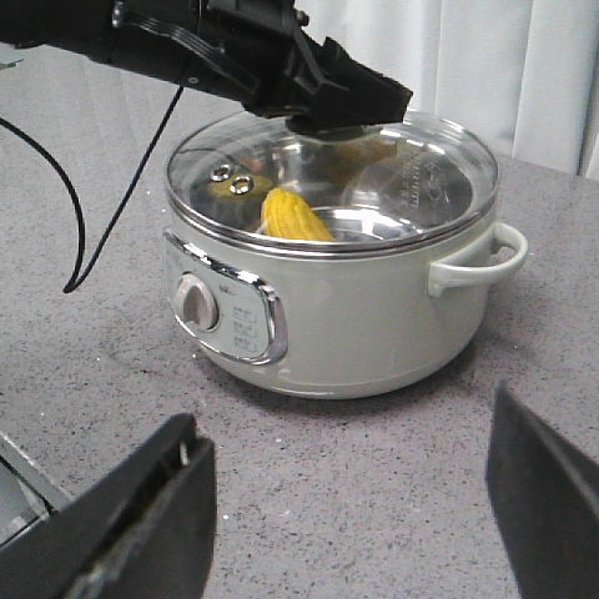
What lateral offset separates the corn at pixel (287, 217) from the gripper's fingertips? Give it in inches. 1.7 in left or so.
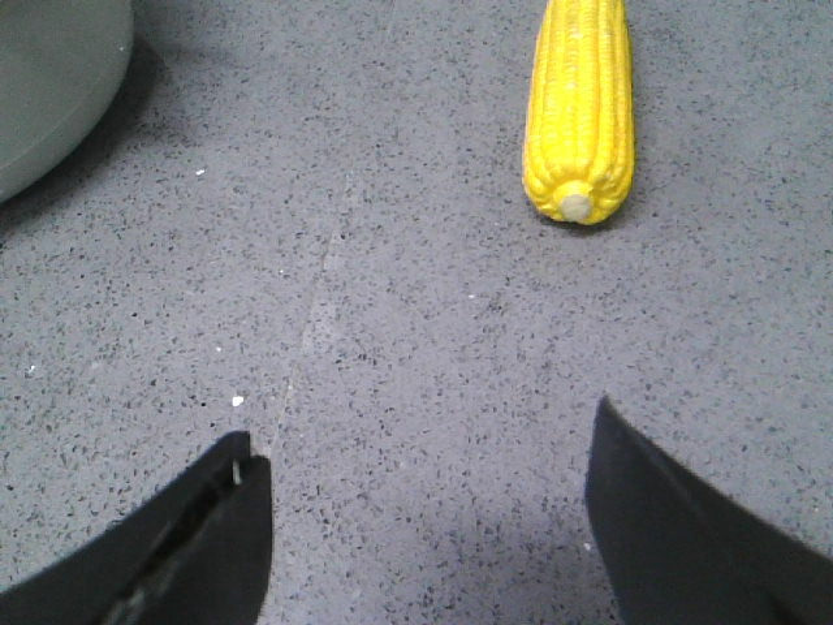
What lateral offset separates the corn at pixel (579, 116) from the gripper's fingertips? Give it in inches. 2.7 in right or so.
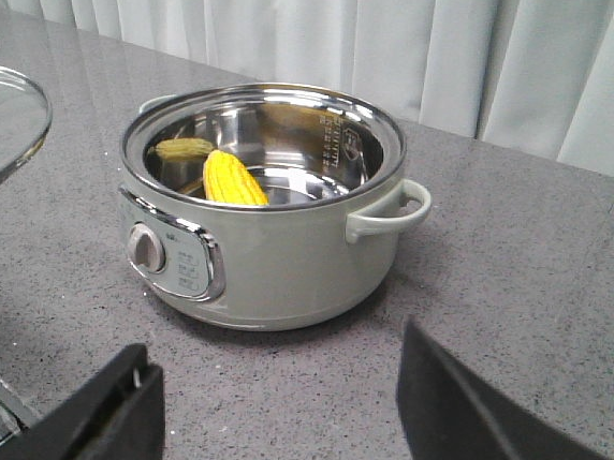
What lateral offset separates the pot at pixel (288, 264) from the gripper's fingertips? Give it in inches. 0.4 in right or so.
